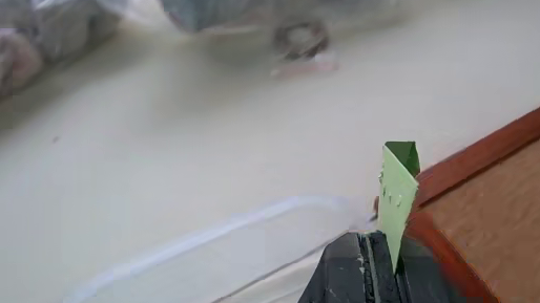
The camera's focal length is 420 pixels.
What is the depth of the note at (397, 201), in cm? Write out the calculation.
Physical span ≈ 2.5 cm
Endpoints: (392, 268), (402, 142)
Span in pixels = sqrt((402 - 392)^2 + (268 - 142)^2) = 126 px
Distance from the camera = focal length * physical span / span in pixels = 420 * 2.5 / 126 = 8.3 cm
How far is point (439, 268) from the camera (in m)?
0.076
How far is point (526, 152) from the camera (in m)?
0.261
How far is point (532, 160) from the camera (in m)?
0.257
